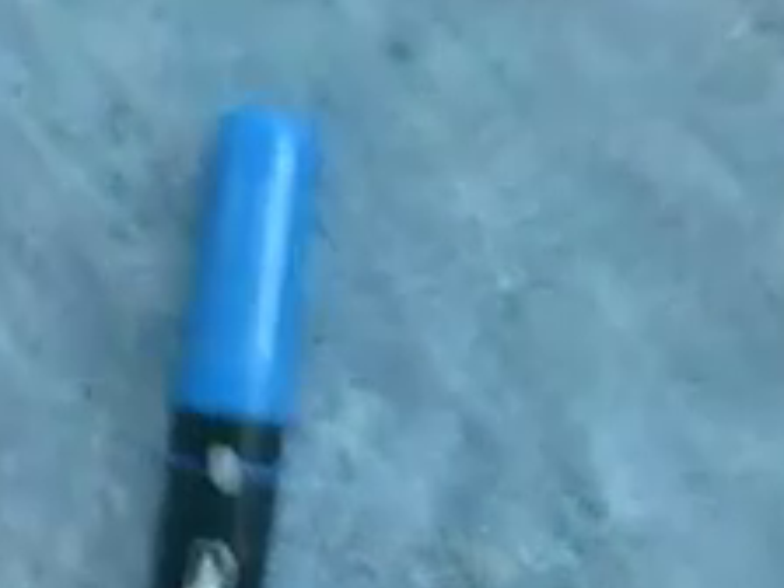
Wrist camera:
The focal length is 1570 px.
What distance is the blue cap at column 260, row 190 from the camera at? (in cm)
13.6
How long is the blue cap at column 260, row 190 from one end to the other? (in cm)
2.7
